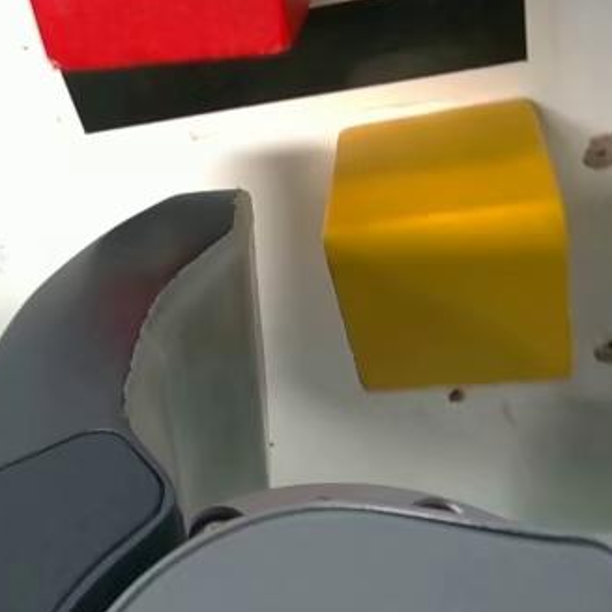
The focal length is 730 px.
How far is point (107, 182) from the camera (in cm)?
17.8
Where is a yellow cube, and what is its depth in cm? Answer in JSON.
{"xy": [446, 249], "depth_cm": 11.5}
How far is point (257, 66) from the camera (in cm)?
15.3
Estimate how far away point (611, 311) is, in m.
0.17
